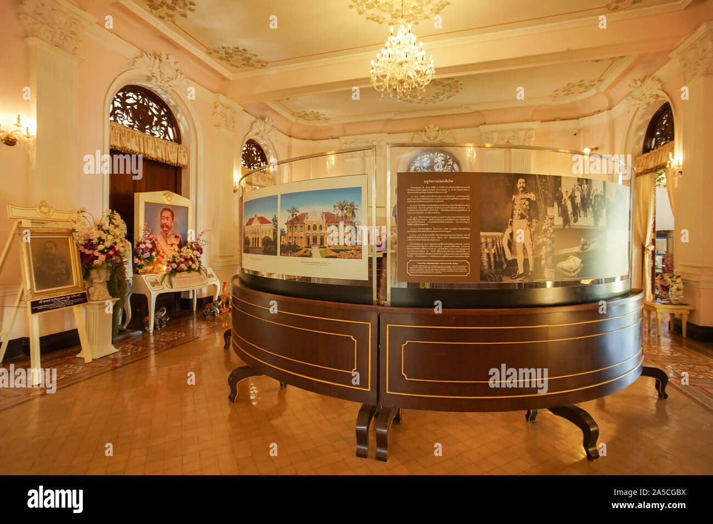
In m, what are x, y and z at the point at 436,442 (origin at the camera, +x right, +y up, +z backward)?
(0.59, -1.32, -2.65)

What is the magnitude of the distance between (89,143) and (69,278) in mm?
2131

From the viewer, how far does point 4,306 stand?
424 cm

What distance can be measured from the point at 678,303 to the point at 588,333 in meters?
4.49

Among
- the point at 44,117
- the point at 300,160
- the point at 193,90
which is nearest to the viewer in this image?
the point at 300,160

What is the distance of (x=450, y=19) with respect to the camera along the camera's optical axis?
5.64 m

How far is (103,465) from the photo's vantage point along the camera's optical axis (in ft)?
7.55

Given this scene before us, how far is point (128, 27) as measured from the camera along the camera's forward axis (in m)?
5.66

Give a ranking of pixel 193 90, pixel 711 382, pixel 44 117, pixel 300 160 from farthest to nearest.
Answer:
pixel 193 90 → pixel 44 117 → pixel 711 382 → pixel 300 160

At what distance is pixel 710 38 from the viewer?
5.07 m

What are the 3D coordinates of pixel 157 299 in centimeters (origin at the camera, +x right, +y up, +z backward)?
(-370, -70, -672)

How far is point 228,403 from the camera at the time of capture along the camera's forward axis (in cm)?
325

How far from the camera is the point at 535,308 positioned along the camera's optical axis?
7.91 ft

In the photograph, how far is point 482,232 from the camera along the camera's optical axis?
96.5 inches

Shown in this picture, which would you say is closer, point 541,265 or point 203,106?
point 541,265

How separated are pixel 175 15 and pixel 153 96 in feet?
4.91

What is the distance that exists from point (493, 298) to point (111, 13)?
6651 millimetres

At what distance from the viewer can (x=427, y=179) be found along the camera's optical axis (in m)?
2.45

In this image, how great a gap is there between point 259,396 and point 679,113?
7.60m

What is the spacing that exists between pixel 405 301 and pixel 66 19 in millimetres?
5726

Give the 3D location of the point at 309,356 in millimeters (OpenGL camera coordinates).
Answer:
(-357, -713, -2725)

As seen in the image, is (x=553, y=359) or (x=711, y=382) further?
(x=711, y=382)
